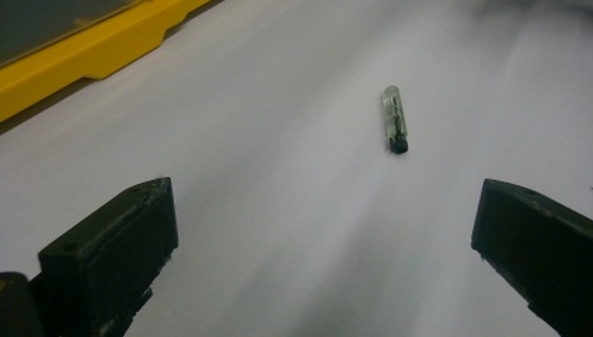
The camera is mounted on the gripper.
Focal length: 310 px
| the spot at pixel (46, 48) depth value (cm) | 17.0 |
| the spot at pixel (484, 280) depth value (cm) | 14.6 |
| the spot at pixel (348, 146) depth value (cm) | 18.6 |
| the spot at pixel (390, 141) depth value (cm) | 18.5 |
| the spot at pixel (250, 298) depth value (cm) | 13.4 |
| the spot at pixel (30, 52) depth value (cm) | 16.5 |
